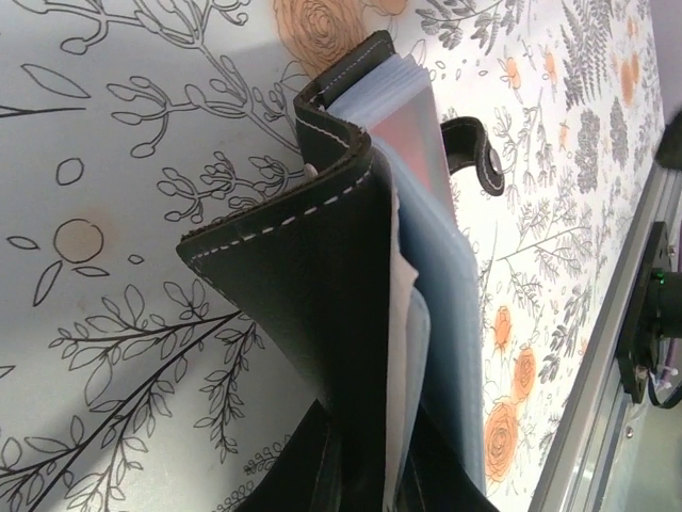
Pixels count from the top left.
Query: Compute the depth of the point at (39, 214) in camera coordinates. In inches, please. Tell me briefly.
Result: Along the camera's viewing axis, the point at (39, 214) is 3.5 inches out.
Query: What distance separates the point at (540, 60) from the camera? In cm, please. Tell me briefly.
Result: Along the camera's viewing axis, the point at (540, 60) is 26.3 centimeters out.
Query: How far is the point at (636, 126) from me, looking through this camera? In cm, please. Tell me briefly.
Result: In this image, the depth of the point at (636, 126) is roughly 43.7 centimeters.
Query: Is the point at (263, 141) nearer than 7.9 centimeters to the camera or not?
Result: no
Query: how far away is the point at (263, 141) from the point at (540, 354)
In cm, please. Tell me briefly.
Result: The point at (540, 354) and the point at (263, 141) sit about 21.3 centimeters from each other.
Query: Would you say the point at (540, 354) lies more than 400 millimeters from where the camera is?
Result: no
